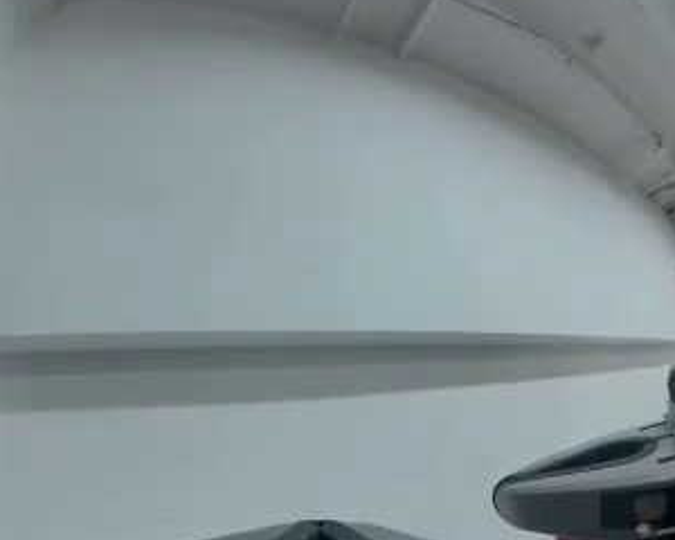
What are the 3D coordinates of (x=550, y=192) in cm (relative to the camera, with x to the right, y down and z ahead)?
(108.6, -44.0, 165.5)

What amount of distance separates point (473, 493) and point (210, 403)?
0.88 meters

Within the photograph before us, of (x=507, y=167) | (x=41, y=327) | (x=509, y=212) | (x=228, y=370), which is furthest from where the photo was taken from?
(x=507, y=167)

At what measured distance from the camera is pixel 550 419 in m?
1.19

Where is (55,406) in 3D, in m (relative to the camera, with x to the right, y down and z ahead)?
(-0.690, 0.294, 0.626)

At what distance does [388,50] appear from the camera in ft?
5.71

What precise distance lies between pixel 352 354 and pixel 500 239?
73.4 cm

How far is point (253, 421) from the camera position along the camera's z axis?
0.79 m

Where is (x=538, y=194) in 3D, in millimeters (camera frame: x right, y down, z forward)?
(973, -401, 1581)

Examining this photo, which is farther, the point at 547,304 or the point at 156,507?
the point at 547,304

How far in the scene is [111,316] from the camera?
640 millimetres

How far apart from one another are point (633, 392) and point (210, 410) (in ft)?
7.31

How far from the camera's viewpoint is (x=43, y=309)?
1.941 feet

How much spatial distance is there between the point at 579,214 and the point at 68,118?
2.26 meters

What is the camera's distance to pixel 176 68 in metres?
1.12

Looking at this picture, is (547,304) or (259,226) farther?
(547,304)

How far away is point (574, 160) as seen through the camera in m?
2.08

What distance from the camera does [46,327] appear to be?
57.5 centimetres

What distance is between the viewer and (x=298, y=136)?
1.12m

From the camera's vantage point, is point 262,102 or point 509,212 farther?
point 509,212

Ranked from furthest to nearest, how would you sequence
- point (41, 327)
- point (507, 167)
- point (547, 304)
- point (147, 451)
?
point (507, 167)
point (547, 304)
point (147, 451)
point (41, 327)

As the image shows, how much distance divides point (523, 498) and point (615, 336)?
66.88 inches

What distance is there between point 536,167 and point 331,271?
1.47 m
